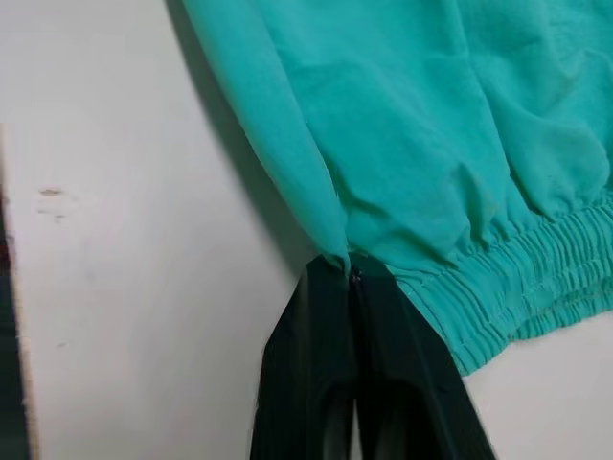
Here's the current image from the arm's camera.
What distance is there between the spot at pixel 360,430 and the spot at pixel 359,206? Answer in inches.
2.0 in.
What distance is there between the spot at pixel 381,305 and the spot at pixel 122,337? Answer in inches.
2.6 in.
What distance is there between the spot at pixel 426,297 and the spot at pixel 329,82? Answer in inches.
2.5 in.
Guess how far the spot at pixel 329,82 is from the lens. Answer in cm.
10.3 cm.
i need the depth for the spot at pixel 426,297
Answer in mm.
98 mm.
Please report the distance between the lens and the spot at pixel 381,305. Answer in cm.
7.1 cm.
